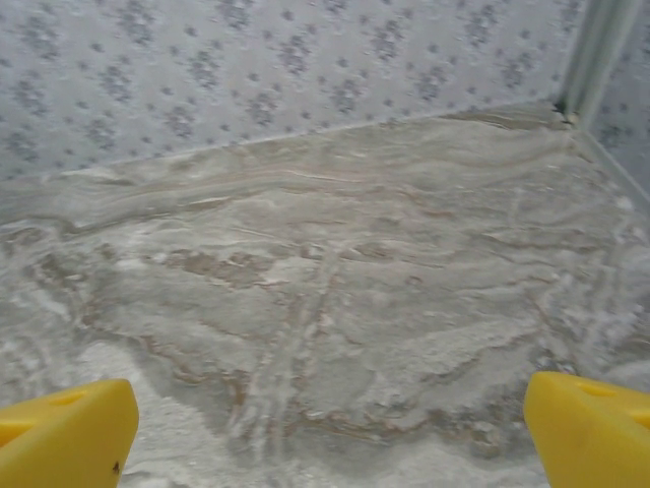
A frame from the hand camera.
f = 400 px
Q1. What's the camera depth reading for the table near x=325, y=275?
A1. Around 382mm.

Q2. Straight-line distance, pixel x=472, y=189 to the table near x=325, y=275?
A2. Around 192mm.

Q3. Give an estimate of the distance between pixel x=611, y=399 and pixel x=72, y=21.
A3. Around 582mm.

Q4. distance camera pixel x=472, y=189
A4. Around 434mm.

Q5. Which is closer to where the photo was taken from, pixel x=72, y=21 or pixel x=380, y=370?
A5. Pixel x=380, y=370.

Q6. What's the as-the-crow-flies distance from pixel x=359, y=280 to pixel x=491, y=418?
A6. Around 156mm.

